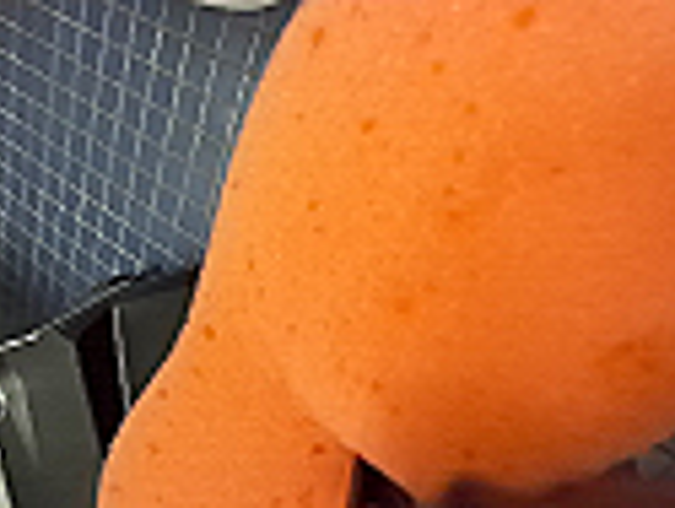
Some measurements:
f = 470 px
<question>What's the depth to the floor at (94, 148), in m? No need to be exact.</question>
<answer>0.77</answer>
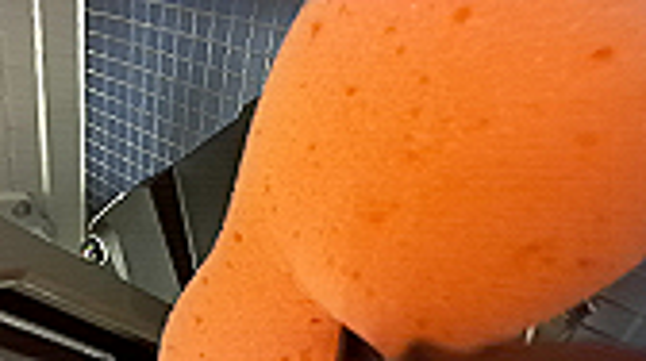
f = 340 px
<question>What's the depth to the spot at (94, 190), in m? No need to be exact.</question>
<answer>1.07</answer>
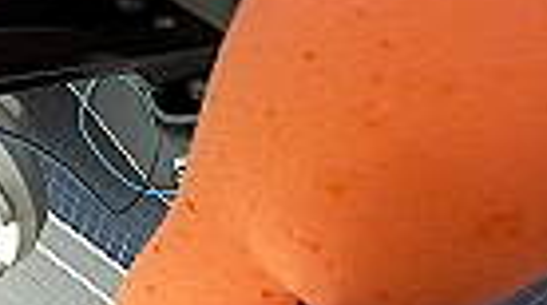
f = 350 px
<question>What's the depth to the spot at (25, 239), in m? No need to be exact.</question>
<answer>0.59</answer>
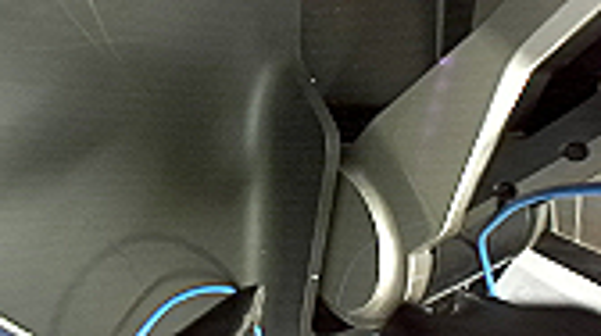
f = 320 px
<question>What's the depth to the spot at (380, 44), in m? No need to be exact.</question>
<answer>0.29</answer>
